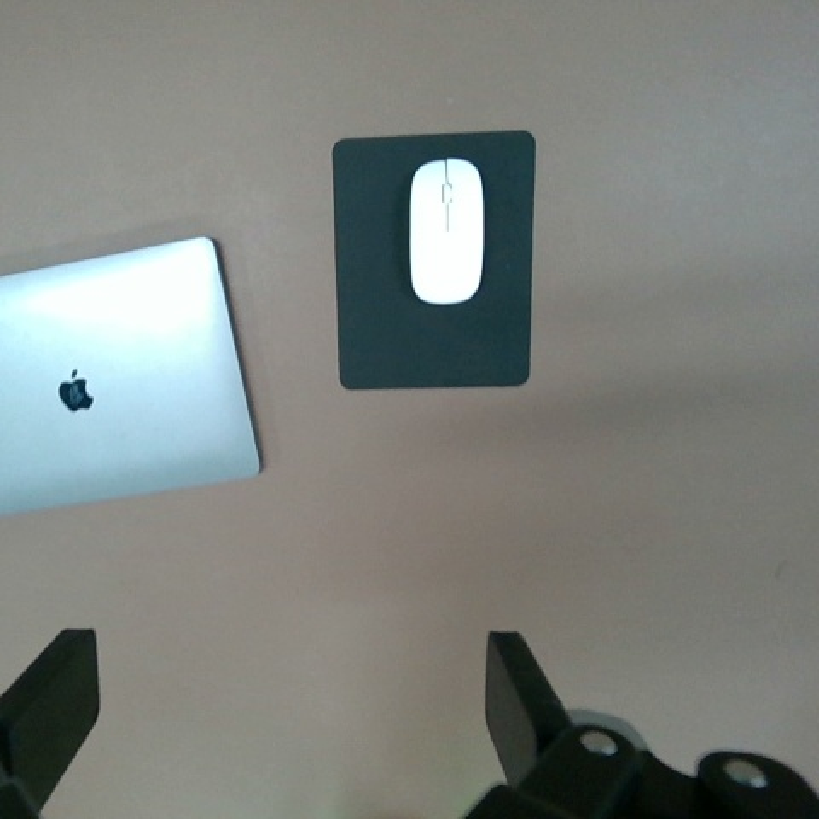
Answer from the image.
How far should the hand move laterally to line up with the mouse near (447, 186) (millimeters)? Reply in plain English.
101 mm to the right, roughly.
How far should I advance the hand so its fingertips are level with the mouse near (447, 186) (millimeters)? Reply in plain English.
That'd be 378 mm.
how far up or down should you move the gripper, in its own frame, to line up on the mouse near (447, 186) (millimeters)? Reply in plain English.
Nudge it 212 mm up.
